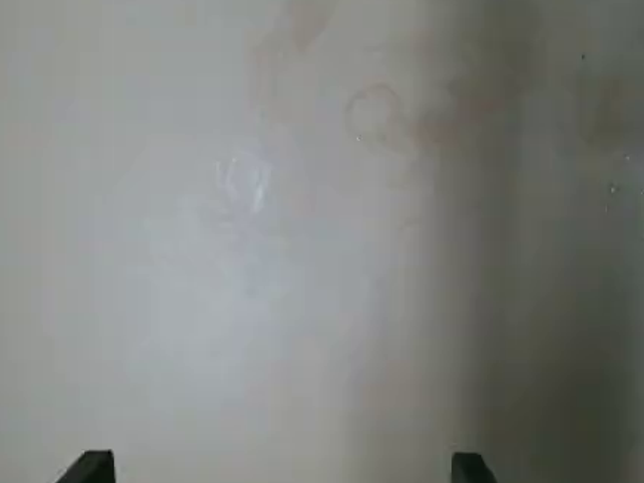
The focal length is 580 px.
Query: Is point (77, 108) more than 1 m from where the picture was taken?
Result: no
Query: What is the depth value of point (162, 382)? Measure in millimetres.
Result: 620 mm
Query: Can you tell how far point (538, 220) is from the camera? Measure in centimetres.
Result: 56.7 cm
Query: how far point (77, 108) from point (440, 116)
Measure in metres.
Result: 0.352 m
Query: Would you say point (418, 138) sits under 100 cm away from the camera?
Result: yes
